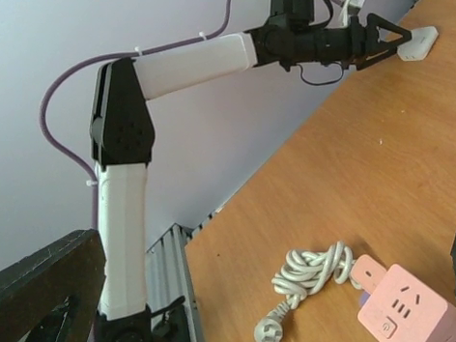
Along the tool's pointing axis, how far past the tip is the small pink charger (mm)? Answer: 130 millimetres ahead.
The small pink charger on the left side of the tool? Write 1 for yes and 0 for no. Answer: 0
